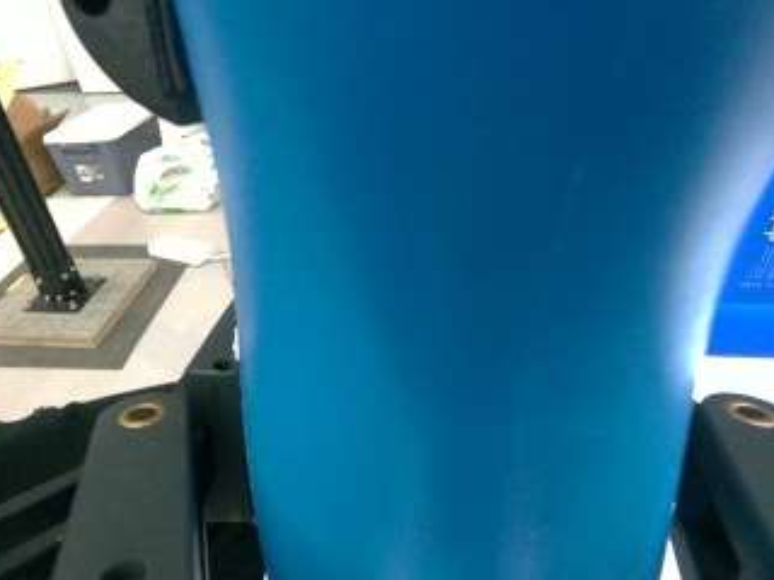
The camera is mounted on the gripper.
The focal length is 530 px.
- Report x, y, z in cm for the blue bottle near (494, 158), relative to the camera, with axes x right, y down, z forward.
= (1.0, -1.0, 4.1)
